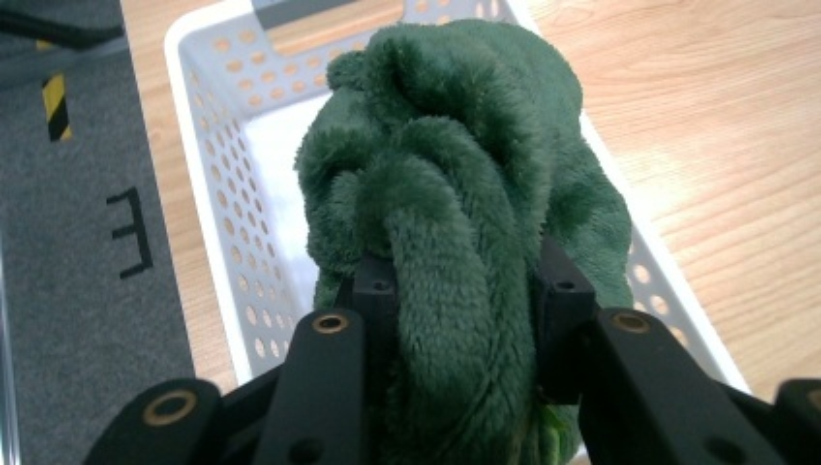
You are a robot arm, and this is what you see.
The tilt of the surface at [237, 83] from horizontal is 87 degrees.
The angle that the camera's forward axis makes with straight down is 18 degrees.
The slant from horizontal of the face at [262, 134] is 4 degrees.
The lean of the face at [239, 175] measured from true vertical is 3 degrees.
